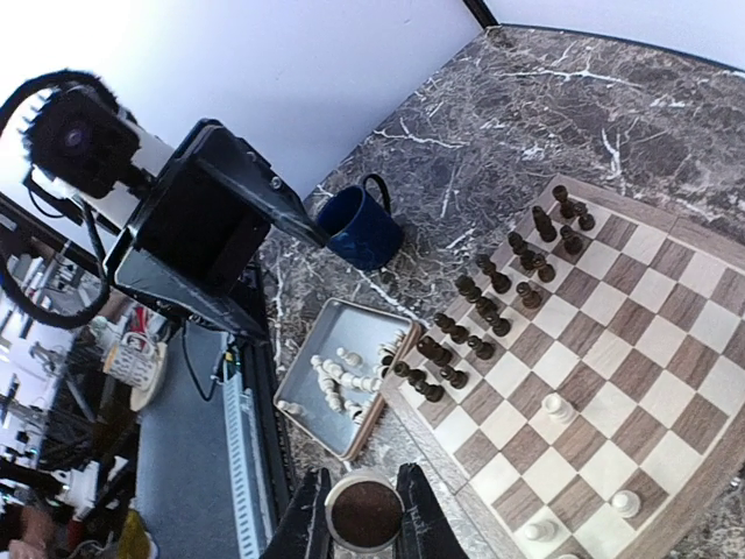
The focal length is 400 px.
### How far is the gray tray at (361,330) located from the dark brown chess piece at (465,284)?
Around 19.9 cm, point to point.

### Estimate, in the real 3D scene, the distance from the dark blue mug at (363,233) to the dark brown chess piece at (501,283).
roughly 19.7 cm

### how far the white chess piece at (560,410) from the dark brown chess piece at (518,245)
I get 14.4 cm.

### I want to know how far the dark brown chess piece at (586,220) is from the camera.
I'd say 30.8 cm.

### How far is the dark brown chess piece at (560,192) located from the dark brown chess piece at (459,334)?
They're about 15.6 cm apart.

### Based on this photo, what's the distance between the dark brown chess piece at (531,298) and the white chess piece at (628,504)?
I get 18.4 cm.

